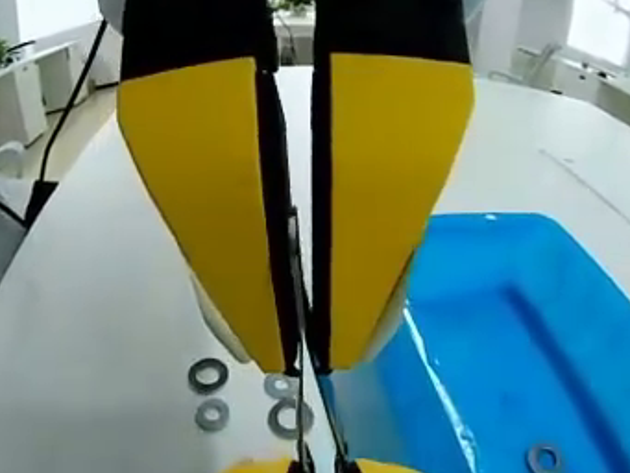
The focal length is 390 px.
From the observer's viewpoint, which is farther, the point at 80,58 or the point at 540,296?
the point at 80,58

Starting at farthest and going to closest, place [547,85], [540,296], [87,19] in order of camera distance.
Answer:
1. [87,19]
2. [547,85]
3. [540,296]

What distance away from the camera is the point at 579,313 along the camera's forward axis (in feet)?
0.549

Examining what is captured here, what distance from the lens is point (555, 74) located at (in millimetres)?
2973

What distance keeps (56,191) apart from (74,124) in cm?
353.5

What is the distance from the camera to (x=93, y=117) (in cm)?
318.6

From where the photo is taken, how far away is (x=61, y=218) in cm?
28.0

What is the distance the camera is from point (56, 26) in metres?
3.412

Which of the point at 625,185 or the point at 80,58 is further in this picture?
the point at 80,58

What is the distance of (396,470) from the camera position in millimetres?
86

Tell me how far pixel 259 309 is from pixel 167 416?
12.7 cm

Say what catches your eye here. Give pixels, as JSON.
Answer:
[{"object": "tweezers", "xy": [340, 459]}]

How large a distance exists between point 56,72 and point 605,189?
4.553 m

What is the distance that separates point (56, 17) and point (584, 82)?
5472 mm

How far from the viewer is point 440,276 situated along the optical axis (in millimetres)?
201

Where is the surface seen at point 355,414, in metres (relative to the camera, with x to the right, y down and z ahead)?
(0.017, 0.075, 0.152)

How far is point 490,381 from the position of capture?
0.163m

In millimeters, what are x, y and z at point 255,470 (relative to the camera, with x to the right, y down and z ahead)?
(-16, 59, 87)
